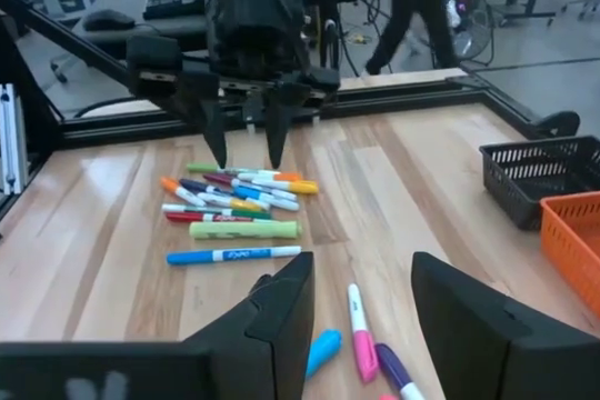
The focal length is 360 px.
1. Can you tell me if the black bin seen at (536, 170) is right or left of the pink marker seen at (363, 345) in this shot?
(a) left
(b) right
b
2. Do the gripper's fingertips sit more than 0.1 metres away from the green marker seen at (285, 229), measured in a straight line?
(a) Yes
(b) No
a
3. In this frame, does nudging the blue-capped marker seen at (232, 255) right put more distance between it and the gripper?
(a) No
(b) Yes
a
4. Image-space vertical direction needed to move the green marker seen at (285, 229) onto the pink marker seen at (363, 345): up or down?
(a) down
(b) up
a
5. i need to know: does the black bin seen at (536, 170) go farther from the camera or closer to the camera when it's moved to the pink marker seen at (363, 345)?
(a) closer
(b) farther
a
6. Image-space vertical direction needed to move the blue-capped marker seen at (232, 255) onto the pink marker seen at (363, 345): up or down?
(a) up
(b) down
b
